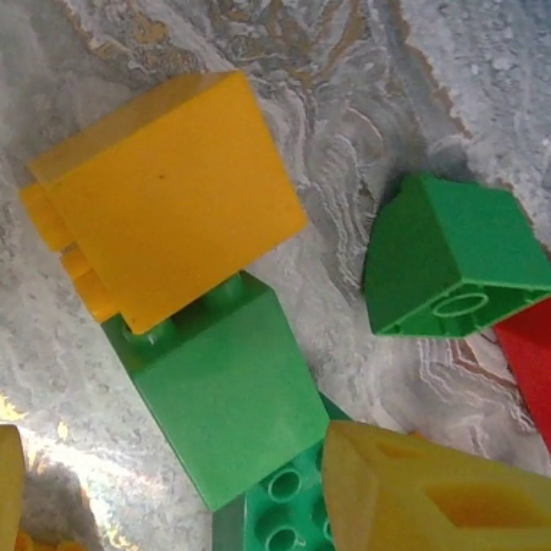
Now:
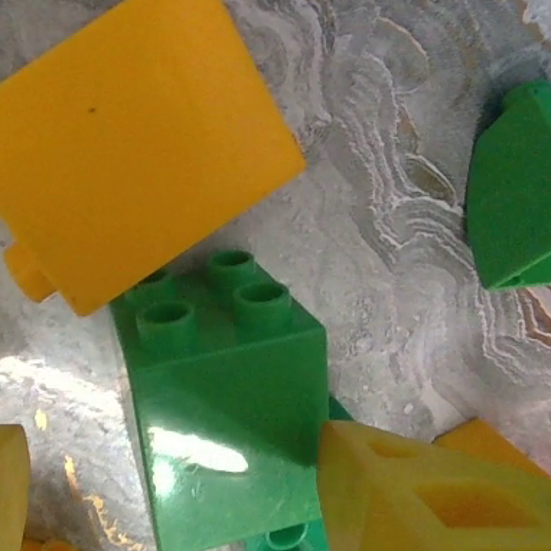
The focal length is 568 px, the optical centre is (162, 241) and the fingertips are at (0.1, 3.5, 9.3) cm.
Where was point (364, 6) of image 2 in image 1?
[337, 99]
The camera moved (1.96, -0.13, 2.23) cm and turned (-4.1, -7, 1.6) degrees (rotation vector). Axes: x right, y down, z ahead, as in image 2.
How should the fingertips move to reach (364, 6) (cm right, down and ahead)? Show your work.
In image 1: (337, 99)
Lens distortion: small
Corrected for the turn = (337, 99) rotated by (4.1, 7, -1.6) degrees = (416, 41)
Disparity in x = 416 - 364 = 52 px
Pixels from centre = 416 - 162 = 254 px
Depth = (focal length × move right - pixels from centre × move ahead) / disparity = (568 × 1.96 - 254 × 2.23) / 52 = (1113.28 - 566.42) / 52 = 546.86 / 52 = 10.5 cm
Right of the camera = (x - centre x) × depth / focal length = (364 - 162) × 10.5 / 568 = 3.7 cm
Down from the camera = (y - centre y) × depth / focal length = (6 - 241) × 10.5 / 568 = -4.3 cm
From the fingertips = (right, down, depth) - fingertips = (3.7, -4.3, 10.5) - (0.1, 3.5, 9.3) = (3.6, -7.8, 1.2) cm
Between the fingers? no
